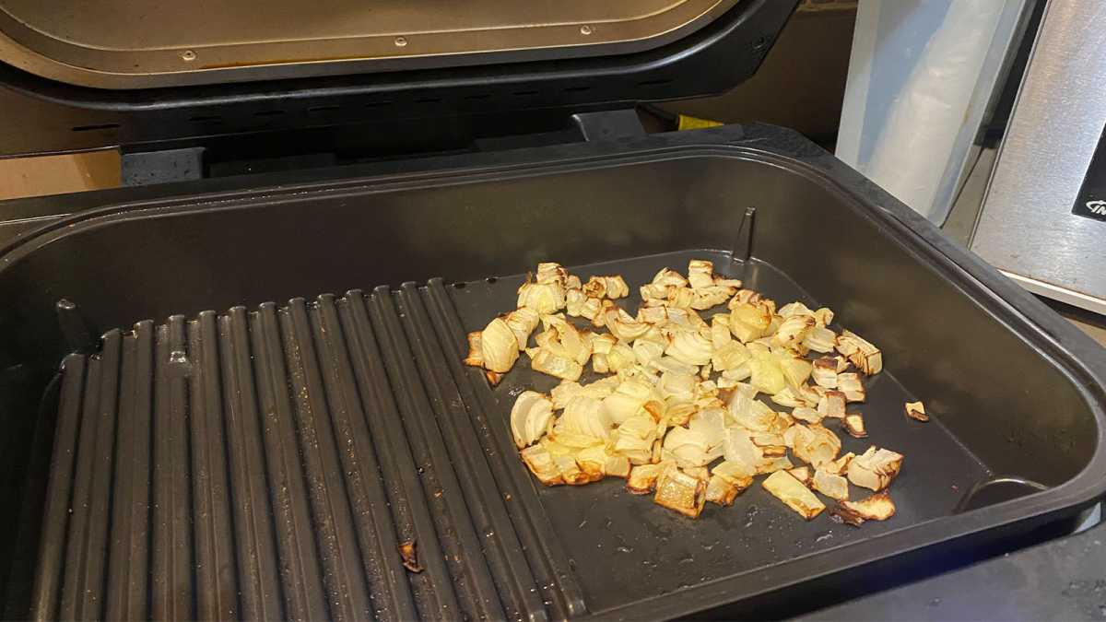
[INFO] farther from viewpoint pixel (257, 402) vs pixel (454, 126): pixel (454, 126)
[INFO] camera range to the black griddle plate (millimetres): 356
[INFO] depth at the pile of diced onion (millimetres): 397
[INFO] camera range to pixel (664, 225) (millimetres): 465
[INFO] pixel (433, 127) distance to camera (millimetres): 443
